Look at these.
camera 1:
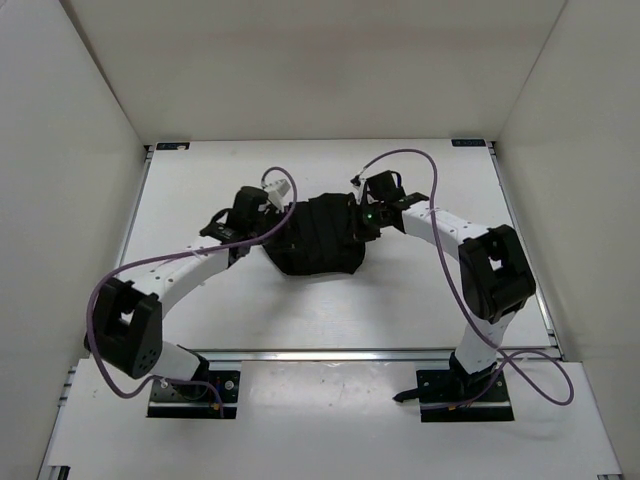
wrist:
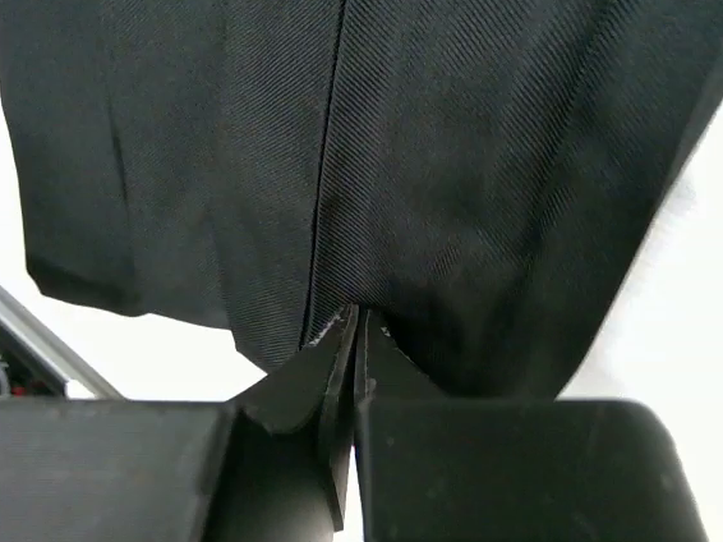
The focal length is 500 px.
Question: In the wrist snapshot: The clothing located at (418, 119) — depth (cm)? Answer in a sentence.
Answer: The clothing located at (418, 119) sits about 13.9 centimeters away.

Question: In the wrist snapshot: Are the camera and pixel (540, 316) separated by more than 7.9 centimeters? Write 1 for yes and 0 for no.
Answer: 1

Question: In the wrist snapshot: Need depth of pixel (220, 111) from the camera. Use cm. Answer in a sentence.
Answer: The camera is 17.6 centimeters from pixel (220, 111).

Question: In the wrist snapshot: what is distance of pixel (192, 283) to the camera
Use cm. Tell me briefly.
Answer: 22.2 centimeters.

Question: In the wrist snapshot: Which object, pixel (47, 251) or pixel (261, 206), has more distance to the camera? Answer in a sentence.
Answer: Pixel (47, 251) is further away.

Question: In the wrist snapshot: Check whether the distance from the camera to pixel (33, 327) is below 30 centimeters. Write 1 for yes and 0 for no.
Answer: 0

